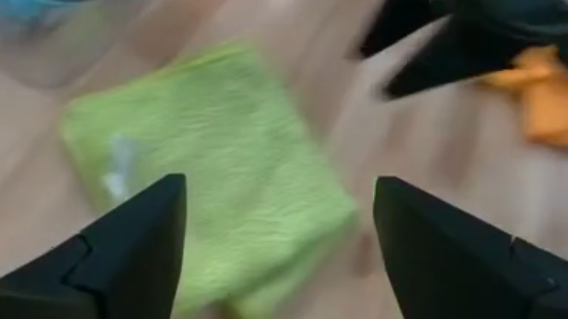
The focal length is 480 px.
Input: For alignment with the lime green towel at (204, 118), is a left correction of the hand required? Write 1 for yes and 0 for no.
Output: 1
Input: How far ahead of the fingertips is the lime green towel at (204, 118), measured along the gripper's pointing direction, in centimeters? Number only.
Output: 23.1
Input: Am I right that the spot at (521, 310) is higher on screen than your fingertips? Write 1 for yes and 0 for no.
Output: 0
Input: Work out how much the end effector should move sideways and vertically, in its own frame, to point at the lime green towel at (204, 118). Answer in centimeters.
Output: 4.1 to the left / 6.5 down
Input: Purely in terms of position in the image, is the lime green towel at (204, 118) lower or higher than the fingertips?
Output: higher
